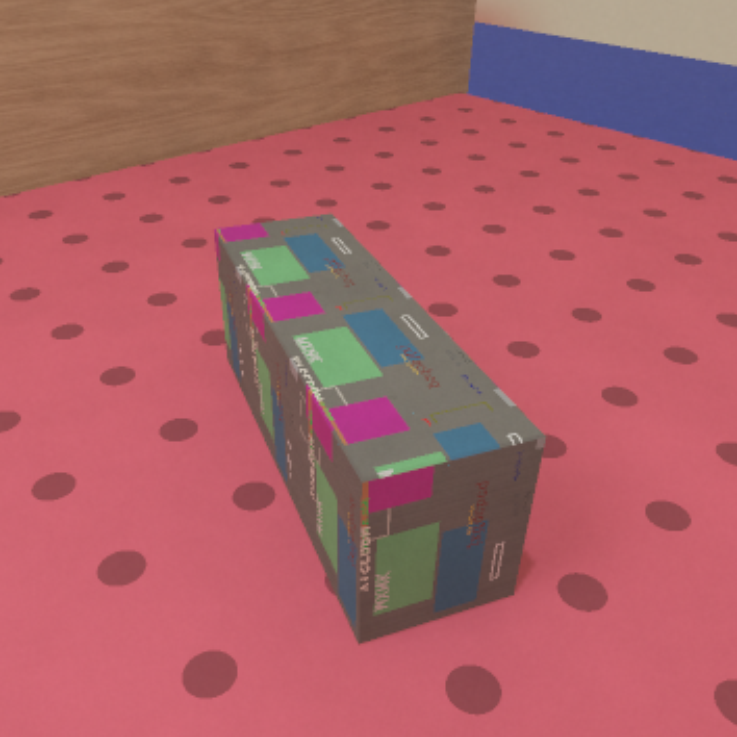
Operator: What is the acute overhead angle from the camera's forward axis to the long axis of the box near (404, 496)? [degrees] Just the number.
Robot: 23
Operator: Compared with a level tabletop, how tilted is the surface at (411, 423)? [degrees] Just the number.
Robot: 0
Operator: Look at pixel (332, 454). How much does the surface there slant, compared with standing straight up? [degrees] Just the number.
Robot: 1
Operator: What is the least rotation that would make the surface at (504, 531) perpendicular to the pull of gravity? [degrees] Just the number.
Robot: 90
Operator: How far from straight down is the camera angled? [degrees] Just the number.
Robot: 57
